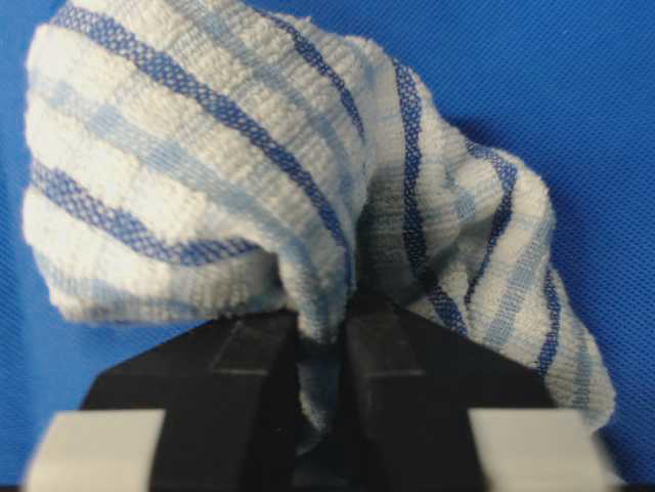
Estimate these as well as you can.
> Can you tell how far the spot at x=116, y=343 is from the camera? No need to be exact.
7 inches
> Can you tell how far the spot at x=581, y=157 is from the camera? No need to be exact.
6 inches
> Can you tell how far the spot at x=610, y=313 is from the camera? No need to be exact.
6 inches
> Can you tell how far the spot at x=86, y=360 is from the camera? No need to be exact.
7 inches
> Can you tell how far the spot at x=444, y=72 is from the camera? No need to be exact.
6 inches
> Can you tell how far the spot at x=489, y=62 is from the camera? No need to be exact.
6 inches
